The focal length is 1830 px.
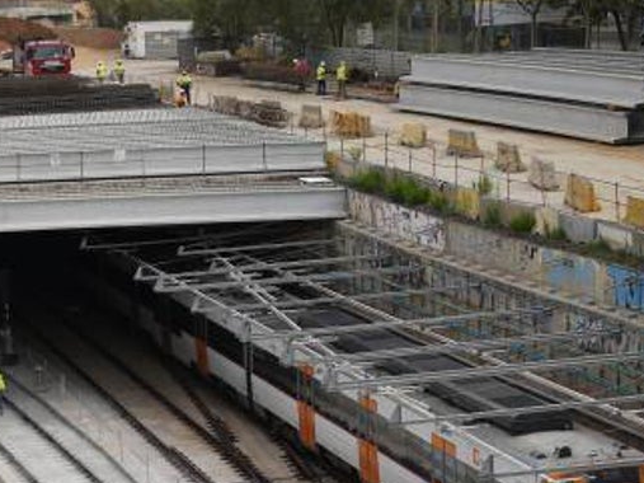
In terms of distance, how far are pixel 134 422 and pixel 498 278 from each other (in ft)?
25.9

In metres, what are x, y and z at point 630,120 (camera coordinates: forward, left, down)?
(45.37, -7.54, -2.97)

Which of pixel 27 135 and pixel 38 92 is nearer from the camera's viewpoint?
pixel 27 135

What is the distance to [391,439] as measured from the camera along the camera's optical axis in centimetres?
2758

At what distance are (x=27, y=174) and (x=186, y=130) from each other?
24.9 feet

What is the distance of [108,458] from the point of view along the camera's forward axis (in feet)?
109

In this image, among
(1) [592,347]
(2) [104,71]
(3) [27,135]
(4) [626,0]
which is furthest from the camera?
(2) [104,71]

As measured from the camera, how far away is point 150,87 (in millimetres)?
61578

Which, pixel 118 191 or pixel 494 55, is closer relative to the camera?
pixel 118 191

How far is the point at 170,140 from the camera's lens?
4394 cm

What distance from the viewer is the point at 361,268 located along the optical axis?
38962mm

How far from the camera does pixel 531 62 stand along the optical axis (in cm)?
5142

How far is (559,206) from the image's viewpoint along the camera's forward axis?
35.8m

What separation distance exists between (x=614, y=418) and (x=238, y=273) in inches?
480

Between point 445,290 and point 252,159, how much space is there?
831 cm

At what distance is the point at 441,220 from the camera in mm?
36445

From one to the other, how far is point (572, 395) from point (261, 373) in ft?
28.2

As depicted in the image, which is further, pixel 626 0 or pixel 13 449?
pixel 626 0

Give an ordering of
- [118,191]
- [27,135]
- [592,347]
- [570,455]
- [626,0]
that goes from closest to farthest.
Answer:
[570,455]
[592,347]
[118,191]
[27,135]
[626,0]

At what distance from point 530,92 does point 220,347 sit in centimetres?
1619

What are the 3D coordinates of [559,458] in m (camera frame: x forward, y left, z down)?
(23.37, -2.99, 2.73)

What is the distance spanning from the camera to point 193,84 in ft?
235

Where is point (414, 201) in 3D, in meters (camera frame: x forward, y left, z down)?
(37.79, -1.90, -0.82)
